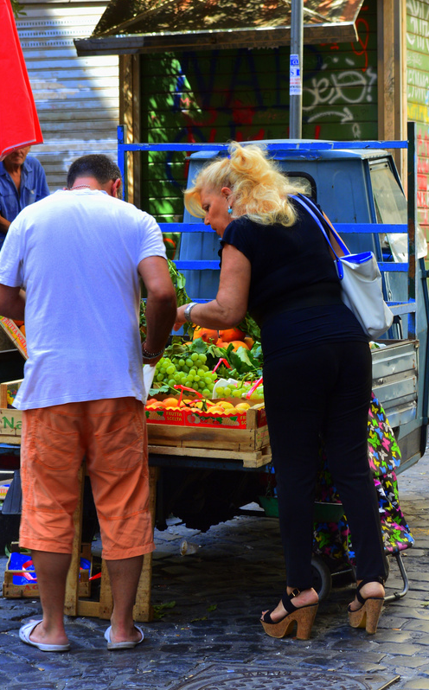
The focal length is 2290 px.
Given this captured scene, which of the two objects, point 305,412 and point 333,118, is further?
point 333,118

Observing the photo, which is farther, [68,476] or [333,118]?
[333,118]

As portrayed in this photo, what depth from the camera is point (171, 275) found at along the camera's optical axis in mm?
10326

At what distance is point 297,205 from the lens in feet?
28.8

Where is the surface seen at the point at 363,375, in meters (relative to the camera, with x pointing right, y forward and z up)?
(0.57, 8.70, -0.12)

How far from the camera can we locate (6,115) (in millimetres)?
10320

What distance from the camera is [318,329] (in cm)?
851

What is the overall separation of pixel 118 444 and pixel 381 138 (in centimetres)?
1886

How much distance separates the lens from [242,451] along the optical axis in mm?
8971

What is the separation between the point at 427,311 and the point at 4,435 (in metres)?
4.31

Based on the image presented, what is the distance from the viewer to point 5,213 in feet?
50.4

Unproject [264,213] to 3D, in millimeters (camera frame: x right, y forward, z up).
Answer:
(183, 8469, 486)

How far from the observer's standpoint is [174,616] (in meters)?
9.55

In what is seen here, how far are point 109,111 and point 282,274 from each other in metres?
21.1

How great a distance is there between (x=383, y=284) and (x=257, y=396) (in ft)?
10.4

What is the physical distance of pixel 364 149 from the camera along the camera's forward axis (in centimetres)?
1325

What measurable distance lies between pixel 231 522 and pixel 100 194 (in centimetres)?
502

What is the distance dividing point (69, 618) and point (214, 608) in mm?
641

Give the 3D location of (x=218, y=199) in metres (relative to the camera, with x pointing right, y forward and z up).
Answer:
(0.01, 8.78, 0.56)

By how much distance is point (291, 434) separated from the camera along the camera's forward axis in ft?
28.3

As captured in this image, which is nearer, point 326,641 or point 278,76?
point 326,641
